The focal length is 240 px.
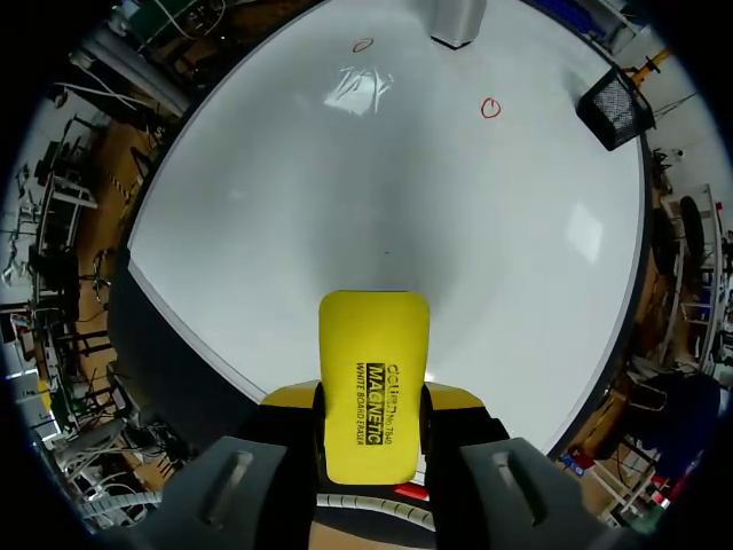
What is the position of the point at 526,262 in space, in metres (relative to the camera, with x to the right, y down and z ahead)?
(0.129, -0.015, 0.173)

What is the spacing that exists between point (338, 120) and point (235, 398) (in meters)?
0.277

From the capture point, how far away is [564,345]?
0.562 feet

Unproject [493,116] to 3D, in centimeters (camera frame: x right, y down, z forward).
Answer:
(11.7, -16.0, 17.3)

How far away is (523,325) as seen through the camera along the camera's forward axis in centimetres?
17.4

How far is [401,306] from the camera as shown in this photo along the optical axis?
97 mm

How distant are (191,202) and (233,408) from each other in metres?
0.215

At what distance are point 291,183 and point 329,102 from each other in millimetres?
92

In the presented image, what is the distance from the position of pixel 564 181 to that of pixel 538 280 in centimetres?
11.0

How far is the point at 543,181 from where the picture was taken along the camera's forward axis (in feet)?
0.562

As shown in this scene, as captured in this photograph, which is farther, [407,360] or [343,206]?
[343,206]

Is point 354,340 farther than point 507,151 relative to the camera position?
No

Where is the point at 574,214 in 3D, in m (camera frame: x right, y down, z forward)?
(0.199, -0.065, 0.170)

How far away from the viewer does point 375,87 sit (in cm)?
17.9

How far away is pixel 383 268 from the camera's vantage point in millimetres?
180

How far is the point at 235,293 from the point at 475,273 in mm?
201

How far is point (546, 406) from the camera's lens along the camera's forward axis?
172 millimetres

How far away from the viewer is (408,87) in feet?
0.582

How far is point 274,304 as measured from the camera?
0.606 ft

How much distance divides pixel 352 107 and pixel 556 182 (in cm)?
20.8

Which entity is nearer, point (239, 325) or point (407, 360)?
point (407, 360)
